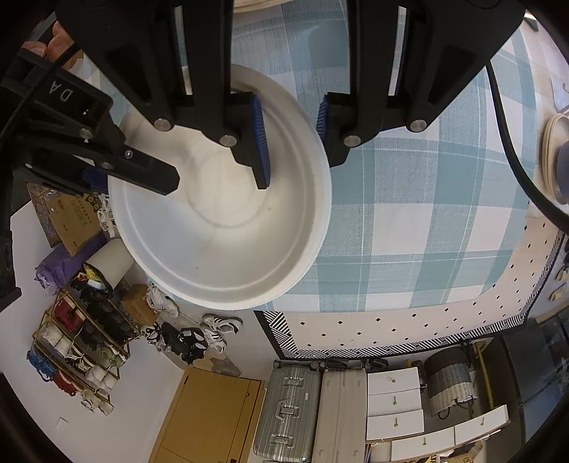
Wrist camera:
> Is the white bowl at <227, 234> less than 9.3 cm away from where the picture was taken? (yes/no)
No.
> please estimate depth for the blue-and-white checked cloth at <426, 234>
Roughly 24.0 cm.
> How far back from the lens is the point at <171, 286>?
Roughly 12.7 cm.
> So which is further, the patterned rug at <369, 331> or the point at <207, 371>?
The point at <207, 371>.
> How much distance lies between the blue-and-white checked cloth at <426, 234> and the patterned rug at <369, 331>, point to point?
Roughly 96.3 cm.
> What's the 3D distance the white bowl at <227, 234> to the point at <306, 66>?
Roughly 17.8 cm.
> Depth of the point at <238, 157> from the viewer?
Roughly 9.1 cm.
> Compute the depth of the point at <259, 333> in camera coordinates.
Roughly 120.3 cm.
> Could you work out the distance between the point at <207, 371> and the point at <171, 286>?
Roughly 231.2 cm.
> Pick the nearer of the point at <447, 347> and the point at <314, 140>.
The point at <314, 140>.
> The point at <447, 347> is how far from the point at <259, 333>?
Roughly 125.9 cm.
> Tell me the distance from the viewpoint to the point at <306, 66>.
Roughly 16.5 cm.
